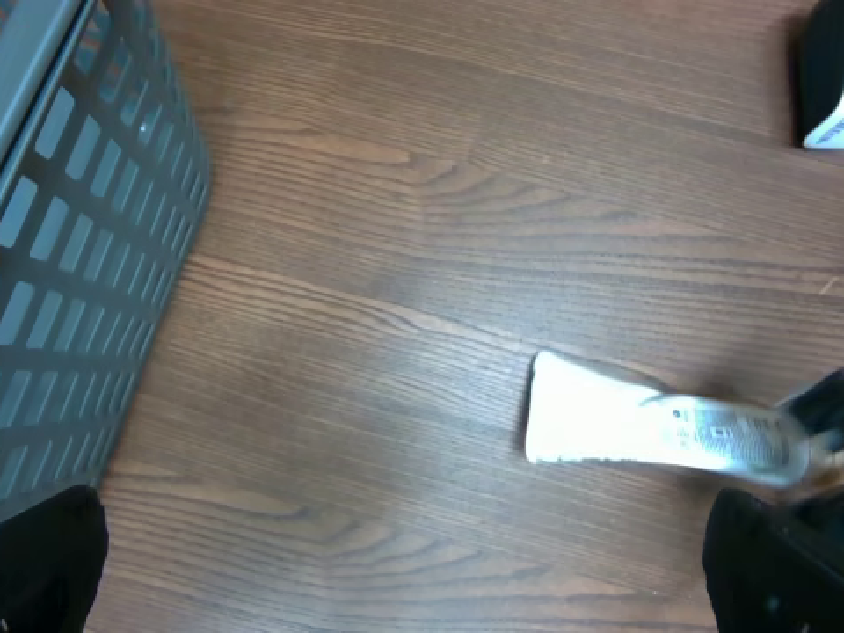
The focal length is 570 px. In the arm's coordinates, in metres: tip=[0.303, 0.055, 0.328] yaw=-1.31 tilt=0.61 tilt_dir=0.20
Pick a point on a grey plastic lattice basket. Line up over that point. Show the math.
Grey plastic lattice basket: pixel (21, 155)
Where the gripper would land: (375, 432)
Offset right in the image ≈ -0.123 m
Offset up in the image ≈ 0.100 m
Image right, in the arm's axes = (cos(yaw), sin(yaw)) = (cos(-1.31), sin(-1.31)) = (0.258, -0.966)
Image up, in the arm's axes = (-sin(yaw), cos(yaw)) = (0.966, 0.258)
Move = offset right * image right + offset up * image up = -0.123 * (0.258, -0.966) + 0.100 * (0.966, 0.258) = (0.065, 0.145) m
Goal = tip + move = (0.303, 0.055) + (0.065, 0.145) = (0.368, 0.200) m
Length of the move = sqrt(0.065^2 + 0.145^2) = 0.159 m
Lined up before the move (within 0.02 m)? 0.159 >= 0.02, so no
